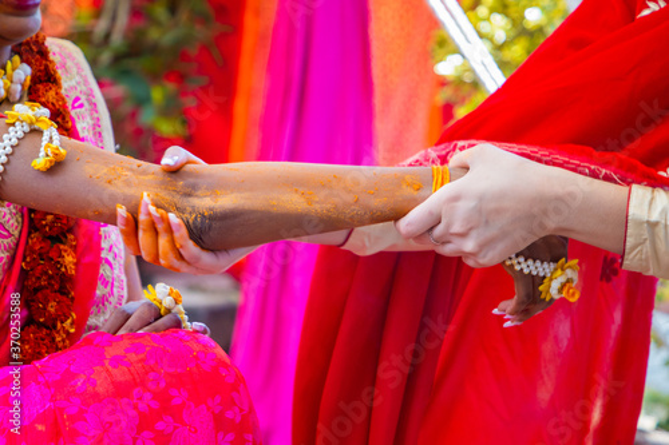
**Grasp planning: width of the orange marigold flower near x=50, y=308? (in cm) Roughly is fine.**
4

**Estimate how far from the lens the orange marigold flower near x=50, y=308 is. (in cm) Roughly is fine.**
102

